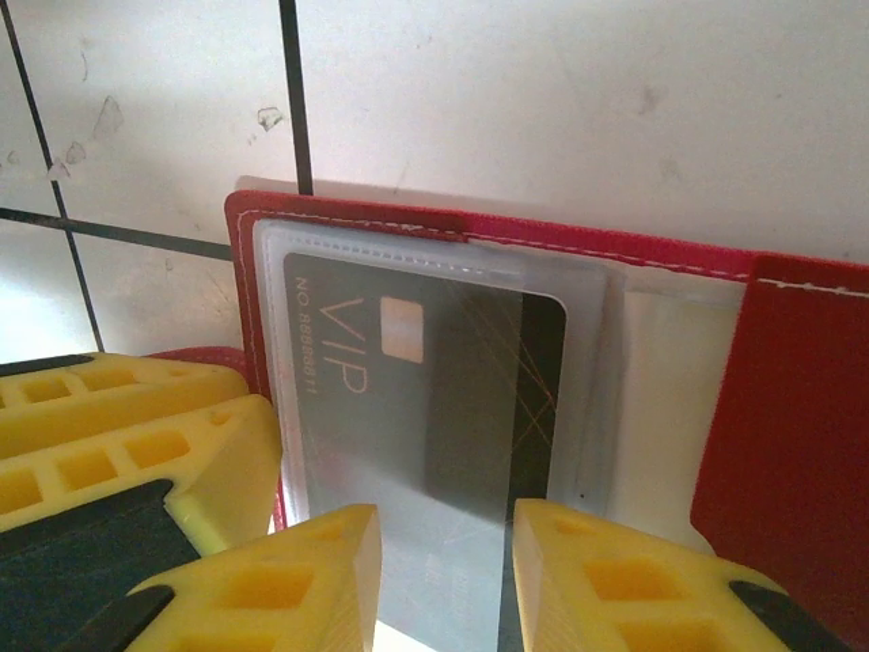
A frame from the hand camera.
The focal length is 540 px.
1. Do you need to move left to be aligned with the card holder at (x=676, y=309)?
no
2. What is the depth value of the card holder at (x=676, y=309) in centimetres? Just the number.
7
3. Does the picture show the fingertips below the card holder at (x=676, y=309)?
yes
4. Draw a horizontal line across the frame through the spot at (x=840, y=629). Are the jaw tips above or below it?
above
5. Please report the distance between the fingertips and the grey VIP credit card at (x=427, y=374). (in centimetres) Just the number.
3
